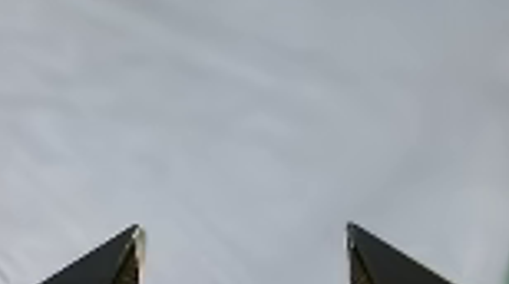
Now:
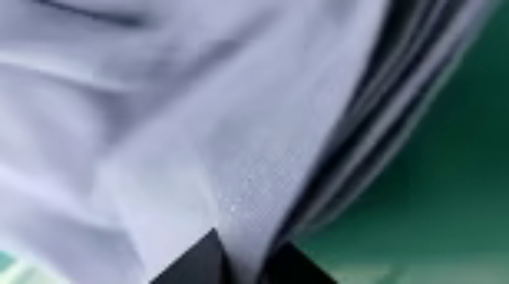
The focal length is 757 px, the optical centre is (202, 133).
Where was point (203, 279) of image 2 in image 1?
on the gripper
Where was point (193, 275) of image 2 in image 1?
on the gripper
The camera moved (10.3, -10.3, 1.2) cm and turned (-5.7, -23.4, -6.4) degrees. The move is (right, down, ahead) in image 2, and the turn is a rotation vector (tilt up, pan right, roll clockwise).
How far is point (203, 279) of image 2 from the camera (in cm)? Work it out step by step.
Same point in image 1: it moves with the camera, so can't triangulate
Depth by eye: about 13.5 cm
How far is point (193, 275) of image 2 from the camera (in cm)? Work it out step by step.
Same point in image 1: it moves with the camera, so can't triangulate
Depth by eye: about 13.6 cm
